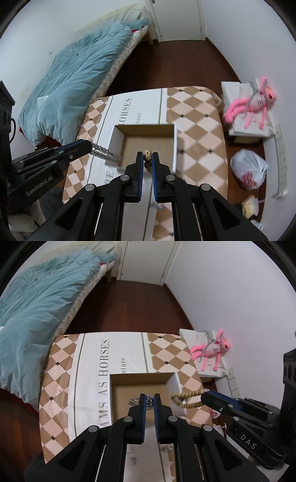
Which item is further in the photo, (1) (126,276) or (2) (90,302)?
(1) (126,276)

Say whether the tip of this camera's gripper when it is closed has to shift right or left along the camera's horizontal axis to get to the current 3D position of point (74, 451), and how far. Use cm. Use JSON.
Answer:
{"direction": "left", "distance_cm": 4.4}

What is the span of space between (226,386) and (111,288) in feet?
6.512

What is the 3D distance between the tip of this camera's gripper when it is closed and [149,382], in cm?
20.5

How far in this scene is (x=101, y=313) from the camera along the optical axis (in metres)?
1.078

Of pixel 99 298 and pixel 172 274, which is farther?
pixel 172 274

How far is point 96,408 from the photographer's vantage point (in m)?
0.271

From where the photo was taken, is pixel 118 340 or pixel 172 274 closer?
pixel 118 340

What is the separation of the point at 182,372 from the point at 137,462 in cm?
33.0

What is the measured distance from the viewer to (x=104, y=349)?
364 millimetres

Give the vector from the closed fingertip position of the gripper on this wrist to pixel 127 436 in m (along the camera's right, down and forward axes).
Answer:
(-0.013, 0.011, -0.067)

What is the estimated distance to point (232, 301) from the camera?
1.965 feet

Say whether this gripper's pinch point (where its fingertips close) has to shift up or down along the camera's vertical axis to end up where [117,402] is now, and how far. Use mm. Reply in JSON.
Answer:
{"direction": "down", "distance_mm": 62}

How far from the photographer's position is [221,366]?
79.3cm

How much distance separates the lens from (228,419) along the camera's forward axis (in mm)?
97

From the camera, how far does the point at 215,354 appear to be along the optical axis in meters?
0.804

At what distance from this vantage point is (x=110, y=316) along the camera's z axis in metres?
1.086

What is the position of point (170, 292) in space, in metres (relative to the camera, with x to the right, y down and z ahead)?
(0.377, -1.305, 1.662)

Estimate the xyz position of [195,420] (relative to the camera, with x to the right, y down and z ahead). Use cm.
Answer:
(15.0, 17.2, 31.9)

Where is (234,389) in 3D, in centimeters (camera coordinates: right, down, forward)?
(65.3, 16.6, 67.2)

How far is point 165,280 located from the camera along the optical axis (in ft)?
5.826

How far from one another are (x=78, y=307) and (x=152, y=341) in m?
0.503

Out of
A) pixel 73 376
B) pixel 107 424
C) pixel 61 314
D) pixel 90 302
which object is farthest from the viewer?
pixel 90 302

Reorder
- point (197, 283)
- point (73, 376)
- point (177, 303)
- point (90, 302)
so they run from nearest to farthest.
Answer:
point (73, 376), point (197, 283), point (90, 302), point (177, 303)

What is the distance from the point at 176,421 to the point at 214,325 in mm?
1059

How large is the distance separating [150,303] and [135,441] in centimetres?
162.1

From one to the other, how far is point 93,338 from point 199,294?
1.200 meters
